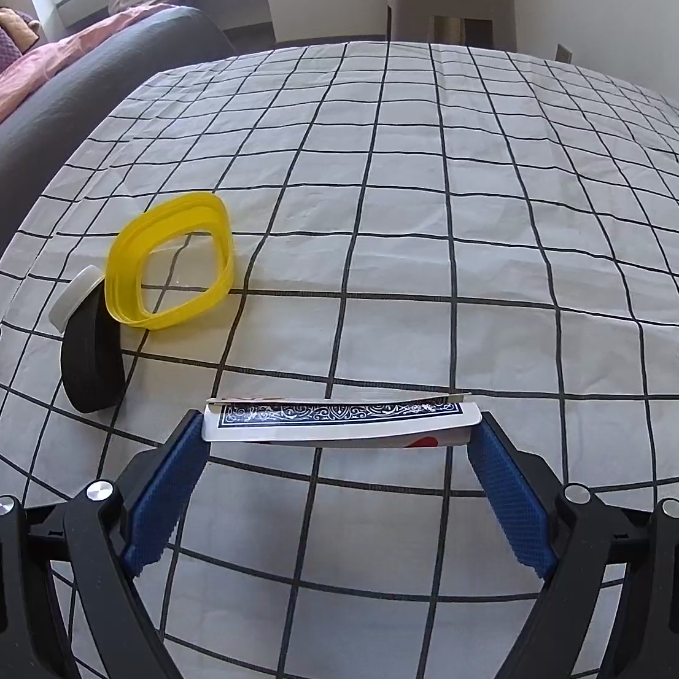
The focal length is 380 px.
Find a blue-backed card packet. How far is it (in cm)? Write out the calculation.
Position in the image: (339, 422)
Edge pixels: (340, 402), (341, 448)
Size in the image = sqrt((341 - 340)**2 + (448 - 402)**2) = 46 px
Real size ~ 1.4 cm
Depth = focal length * real size / size in the image = 380 * 1.4 / 46 = 11.6 cm
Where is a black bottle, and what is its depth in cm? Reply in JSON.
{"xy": [91, 358], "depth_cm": 13.3}
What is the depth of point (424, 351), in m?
0.147
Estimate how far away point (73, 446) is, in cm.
13.6
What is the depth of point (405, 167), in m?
0.213
